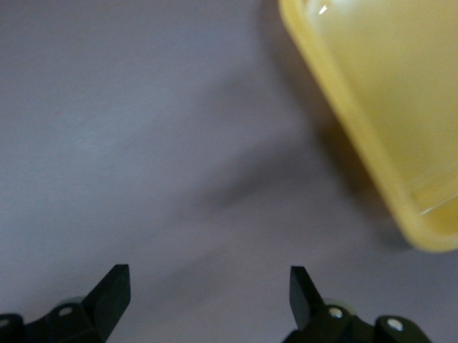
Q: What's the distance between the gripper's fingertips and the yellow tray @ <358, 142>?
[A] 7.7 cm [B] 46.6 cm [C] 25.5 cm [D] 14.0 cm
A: [D]
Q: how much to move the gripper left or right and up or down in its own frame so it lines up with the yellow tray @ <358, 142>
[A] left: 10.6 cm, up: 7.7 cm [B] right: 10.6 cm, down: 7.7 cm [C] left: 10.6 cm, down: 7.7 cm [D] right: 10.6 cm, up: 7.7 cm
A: [D]
